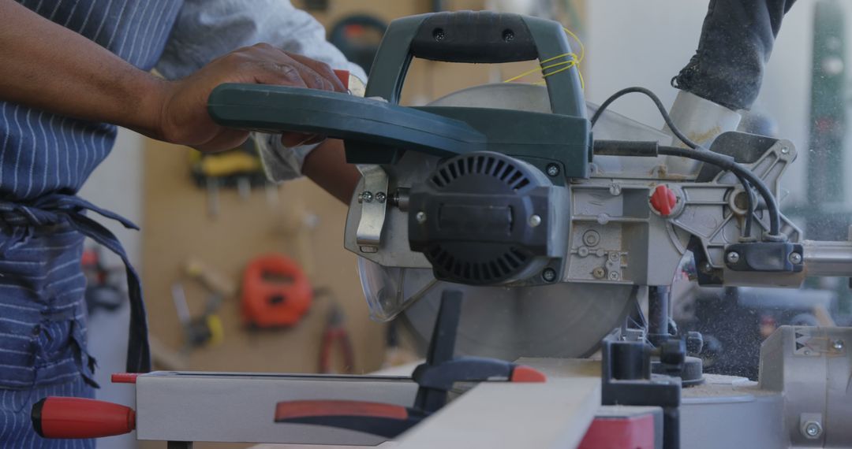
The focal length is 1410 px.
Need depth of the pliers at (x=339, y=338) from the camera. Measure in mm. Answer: In this image, the depth of the pliers at (x=339, y=338) is roughly 3451 mm.
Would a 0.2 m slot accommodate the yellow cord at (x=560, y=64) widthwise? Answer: Yes.
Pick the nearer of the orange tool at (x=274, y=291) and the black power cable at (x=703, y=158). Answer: Of the orange tool at (x=274, y=291) and the black power cable at (x=703, y=158), nearest the camera position is the black power cable.
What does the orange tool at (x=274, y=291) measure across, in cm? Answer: Side to side, the width of the orange tool at (x=274, y=291) is about 17.4 cm.
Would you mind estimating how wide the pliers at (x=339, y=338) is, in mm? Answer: Width-wise, the pliers at (x=339, y=338) comes in at 71 mm.
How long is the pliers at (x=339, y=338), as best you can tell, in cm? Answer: At full length, the pliers at (x=339, y=338) measures close to 17.0 cm.
